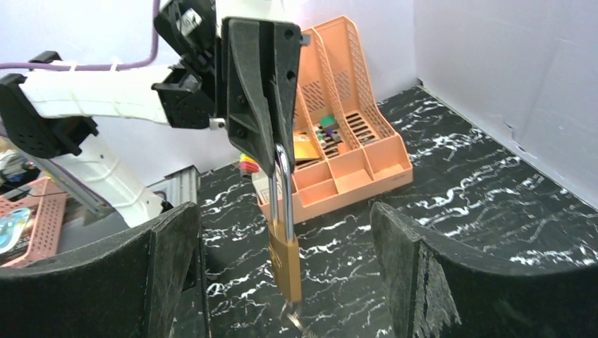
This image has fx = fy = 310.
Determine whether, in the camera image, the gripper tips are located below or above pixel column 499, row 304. above
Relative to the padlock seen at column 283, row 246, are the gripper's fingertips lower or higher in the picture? higher
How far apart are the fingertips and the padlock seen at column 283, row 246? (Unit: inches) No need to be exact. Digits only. 3
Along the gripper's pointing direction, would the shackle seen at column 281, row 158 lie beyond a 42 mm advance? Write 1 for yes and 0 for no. 1
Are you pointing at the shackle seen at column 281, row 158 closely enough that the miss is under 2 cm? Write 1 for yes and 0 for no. 0
